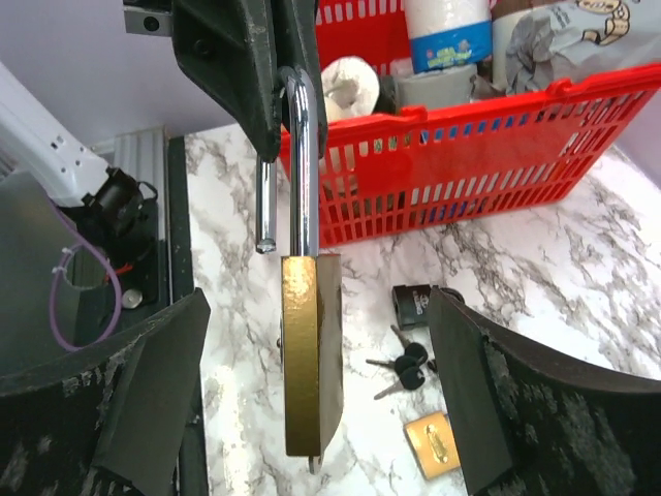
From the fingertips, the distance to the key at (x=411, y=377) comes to 356 mm.
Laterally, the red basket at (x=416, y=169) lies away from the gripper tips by 104 mm right.
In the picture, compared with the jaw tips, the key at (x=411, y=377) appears lower.
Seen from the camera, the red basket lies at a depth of 466 mm.
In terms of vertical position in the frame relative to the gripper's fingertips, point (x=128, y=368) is further down.
